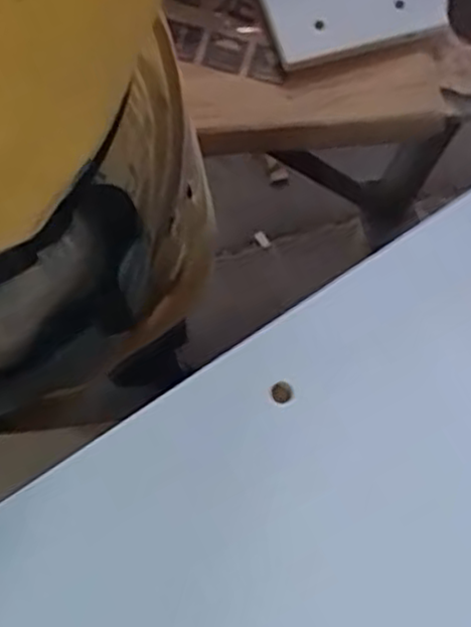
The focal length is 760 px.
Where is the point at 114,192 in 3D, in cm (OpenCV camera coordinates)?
(-7.1, -7.1, 44.8)

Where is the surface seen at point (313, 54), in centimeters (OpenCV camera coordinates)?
(7.8, -25.9, 76.8)

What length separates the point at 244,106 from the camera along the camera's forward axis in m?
0.770

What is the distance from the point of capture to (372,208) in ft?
3.606

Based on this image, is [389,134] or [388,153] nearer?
[389,134]

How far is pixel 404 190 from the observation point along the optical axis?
1081 millimetres

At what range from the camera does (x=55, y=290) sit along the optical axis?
46.4 cm

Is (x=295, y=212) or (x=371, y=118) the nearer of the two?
(x=371, y=118)

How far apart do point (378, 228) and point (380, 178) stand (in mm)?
72

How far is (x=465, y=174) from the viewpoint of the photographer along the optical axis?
4.280 feet

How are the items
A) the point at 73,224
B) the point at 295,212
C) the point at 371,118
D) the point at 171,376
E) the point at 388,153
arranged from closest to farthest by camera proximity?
the point at 73,224 → the point at 371,118 → the point at 388,153 → the point at 171,376 → the point at 295,212

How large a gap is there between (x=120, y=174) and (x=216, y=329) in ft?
2.892

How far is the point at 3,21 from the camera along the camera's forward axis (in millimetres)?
229

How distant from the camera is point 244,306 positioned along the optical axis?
1.341m

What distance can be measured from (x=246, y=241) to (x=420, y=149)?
404 millimetres

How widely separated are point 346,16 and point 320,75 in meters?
0.065

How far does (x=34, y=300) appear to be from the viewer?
1.514 ft

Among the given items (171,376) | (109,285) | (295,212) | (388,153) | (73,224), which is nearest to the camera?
(73,224)

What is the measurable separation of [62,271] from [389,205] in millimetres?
729

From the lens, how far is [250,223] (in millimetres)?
1366

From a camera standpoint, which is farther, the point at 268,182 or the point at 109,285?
the point at 268,182

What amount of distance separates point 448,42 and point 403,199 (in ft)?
1.114

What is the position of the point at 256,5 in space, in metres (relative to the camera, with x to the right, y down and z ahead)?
(0.021, -0.317, 0.789)
